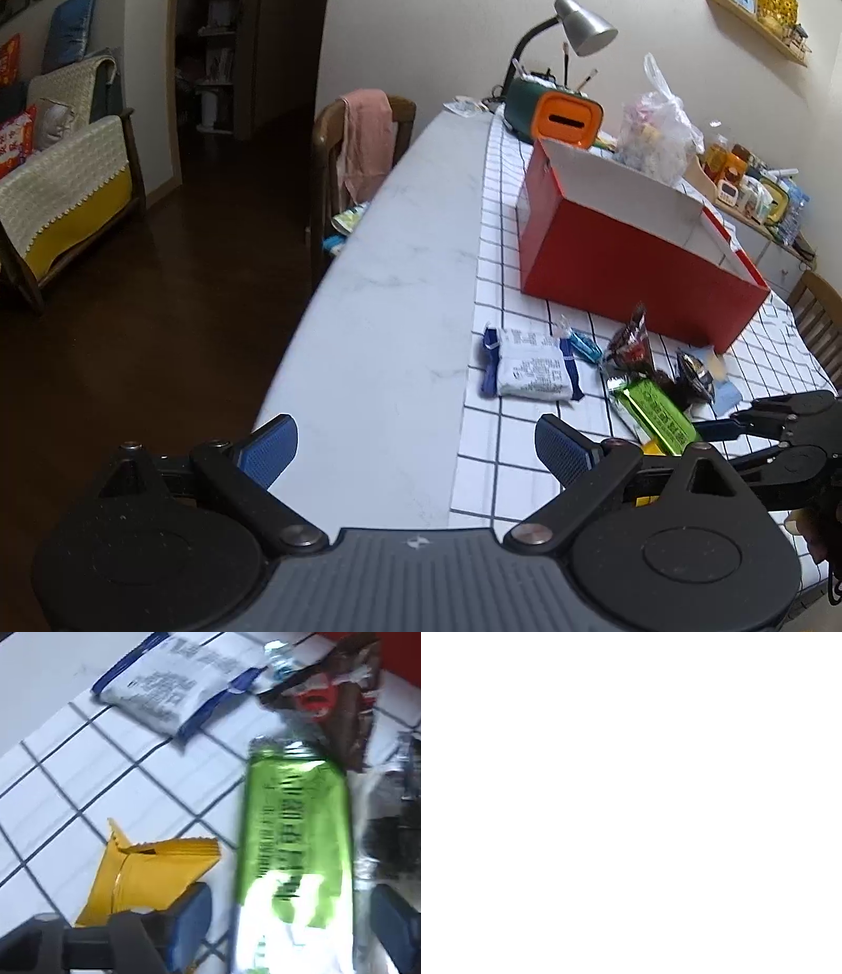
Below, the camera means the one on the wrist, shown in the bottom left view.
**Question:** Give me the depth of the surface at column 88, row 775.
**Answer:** 22.0 cm.

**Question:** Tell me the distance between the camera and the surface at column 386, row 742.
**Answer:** Roughly 20.8 cm.

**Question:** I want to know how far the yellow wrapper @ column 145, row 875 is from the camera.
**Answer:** The depth is 16.0 cm.

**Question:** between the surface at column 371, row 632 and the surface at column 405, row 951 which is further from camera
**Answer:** The surface at column 371, row 632 is more distant.

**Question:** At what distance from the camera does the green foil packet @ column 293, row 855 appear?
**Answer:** Roughly 16.1 cm.

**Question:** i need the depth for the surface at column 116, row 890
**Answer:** Close to 15.6 cm.

